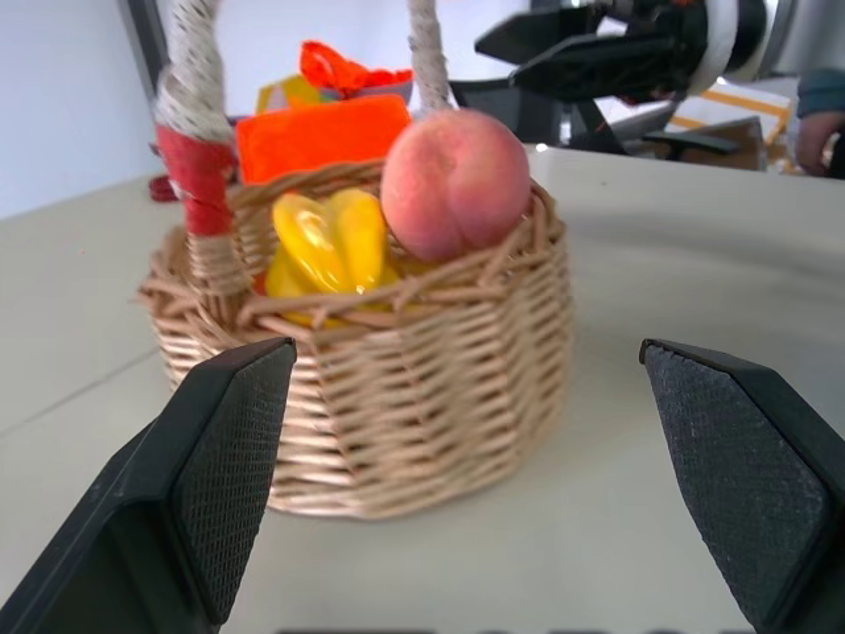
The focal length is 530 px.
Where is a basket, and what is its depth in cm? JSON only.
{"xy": [429, 379], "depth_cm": 19.1}
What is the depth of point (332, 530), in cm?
21.8
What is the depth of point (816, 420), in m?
0.07
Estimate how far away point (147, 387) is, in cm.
30.3
